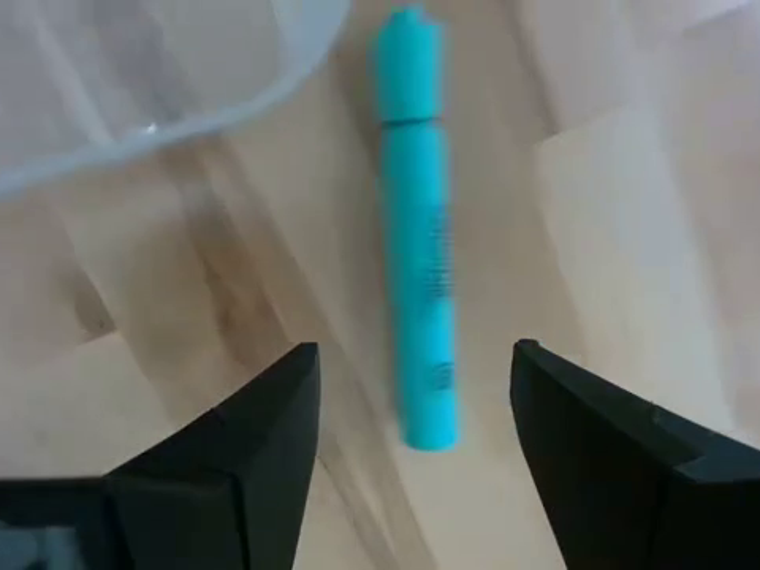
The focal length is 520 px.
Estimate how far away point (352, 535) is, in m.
0.17
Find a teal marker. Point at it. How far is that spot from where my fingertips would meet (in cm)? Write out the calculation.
Where the fingertips would meet: at (425, 367), depth: about 10.9 cm
Teal marker: at (407, 45), depth: about 13.5 cm
Forward = object depth - fingertip depth = 13.5 - 10.9 = 2.6 cm
Right of the fingertips: about -0.2 cm
Down from the fingertips: about -8.0 cm
Distance = sqrt(forward^2 + right^2 + down^2) = sqrt(2.6^2 + (-0.2)^2 + (-8.0)^2) = 8.4 cm
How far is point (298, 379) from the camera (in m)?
0.08
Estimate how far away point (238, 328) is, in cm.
15.4
